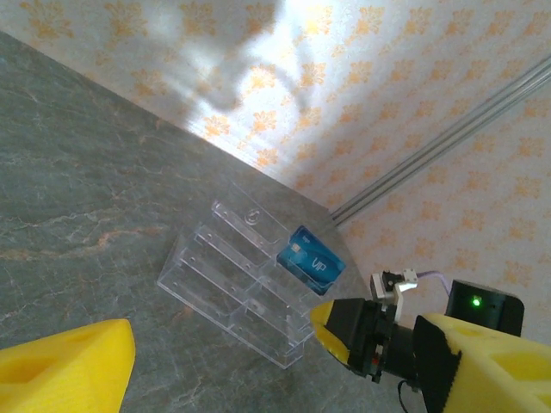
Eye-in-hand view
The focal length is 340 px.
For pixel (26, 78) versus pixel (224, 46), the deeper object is pixel (224, 46).
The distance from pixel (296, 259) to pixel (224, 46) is 0.344m.
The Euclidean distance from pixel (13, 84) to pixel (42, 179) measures 0.132m.
